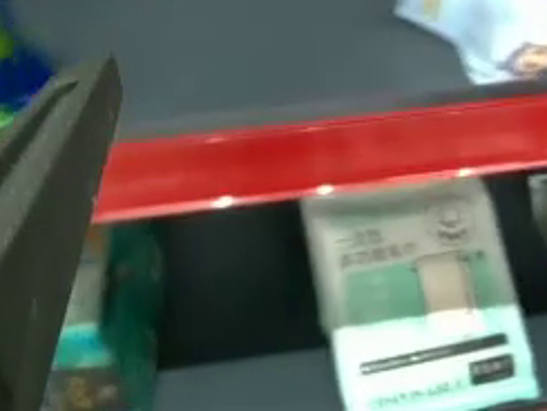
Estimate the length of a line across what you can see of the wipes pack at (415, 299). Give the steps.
Physical span ≈ 17.4 cm
Edge pixels: (322, 322), (509, 277)
Span in the image = √((509 − 322)² + (322 − 277)²) = 192 px
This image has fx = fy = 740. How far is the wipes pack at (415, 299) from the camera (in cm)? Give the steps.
Distance = focal length × physical span / span in the image = 740 × 17.4 / 192 = 67.1 cm
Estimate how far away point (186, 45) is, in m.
0.41
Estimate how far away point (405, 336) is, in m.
0.65
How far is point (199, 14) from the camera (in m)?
0.43
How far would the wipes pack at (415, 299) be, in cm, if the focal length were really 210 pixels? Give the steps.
Distance = focal length × physical span / span in the image = 210 × 17.4 / 192 = 19.0 cm
